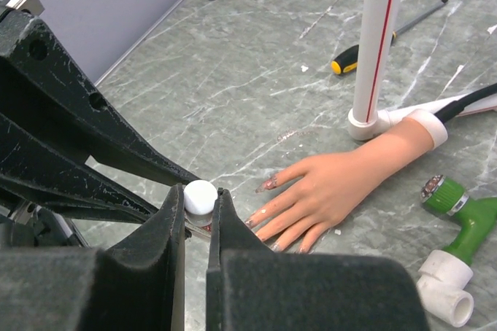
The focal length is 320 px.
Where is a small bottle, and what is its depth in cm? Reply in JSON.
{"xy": [199, 190], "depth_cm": 13.3}
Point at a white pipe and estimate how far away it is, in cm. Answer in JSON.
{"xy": [374, 17], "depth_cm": 24.4}
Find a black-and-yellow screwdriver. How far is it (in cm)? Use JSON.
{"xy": [344, 65], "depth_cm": 45.5}
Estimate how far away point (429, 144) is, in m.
0.351
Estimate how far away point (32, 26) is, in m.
0.115
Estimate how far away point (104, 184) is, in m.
0.146
